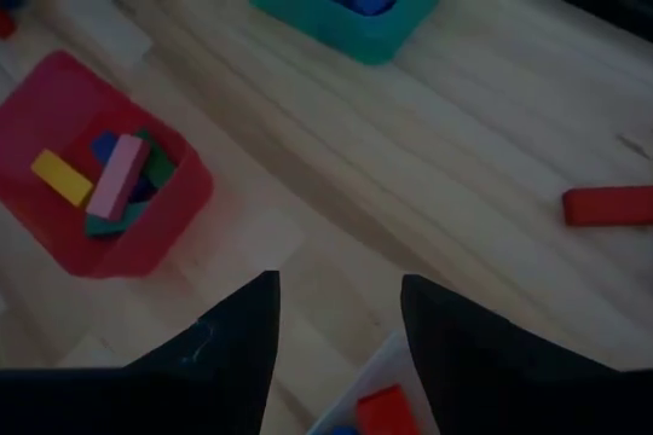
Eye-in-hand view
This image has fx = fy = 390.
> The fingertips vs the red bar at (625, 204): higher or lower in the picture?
Lower
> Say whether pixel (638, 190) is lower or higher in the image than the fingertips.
Higher
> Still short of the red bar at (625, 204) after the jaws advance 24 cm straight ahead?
No
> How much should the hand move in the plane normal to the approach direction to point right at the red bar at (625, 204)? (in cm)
20.4 cm to the right / 2.7 cm down
